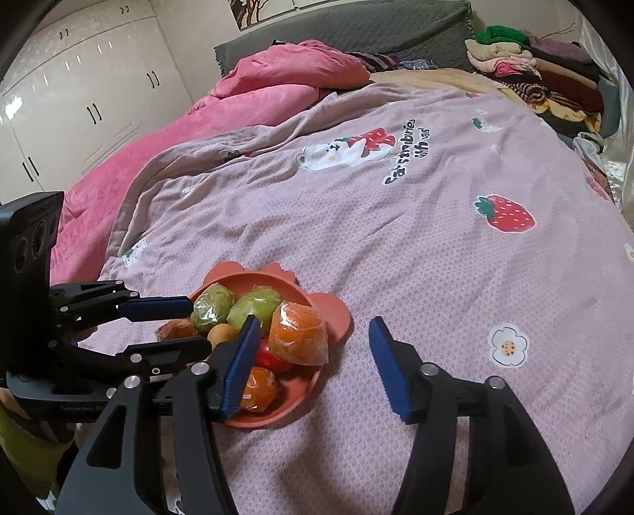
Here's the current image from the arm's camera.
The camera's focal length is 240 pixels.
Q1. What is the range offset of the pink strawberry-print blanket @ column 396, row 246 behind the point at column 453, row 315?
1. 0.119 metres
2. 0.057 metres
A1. 2.

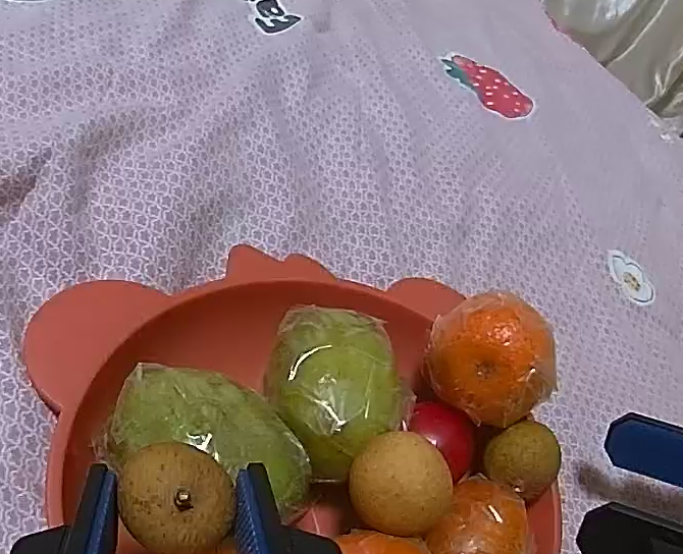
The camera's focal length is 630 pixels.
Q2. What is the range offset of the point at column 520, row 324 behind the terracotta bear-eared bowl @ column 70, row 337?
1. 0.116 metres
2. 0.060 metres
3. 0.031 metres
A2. 3.

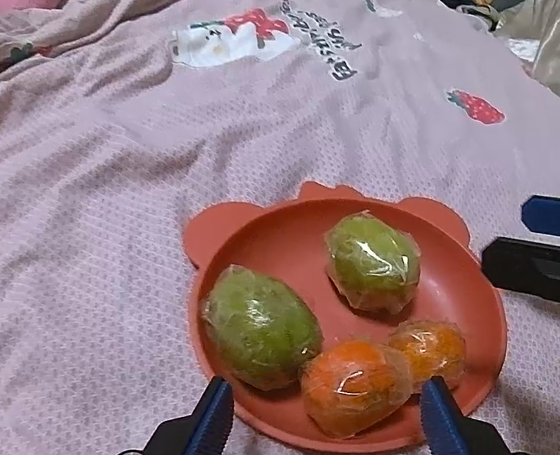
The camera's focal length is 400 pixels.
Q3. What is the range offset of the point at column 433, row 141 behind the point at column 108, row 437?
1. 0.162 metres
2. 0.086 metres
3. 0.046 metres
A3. 1.

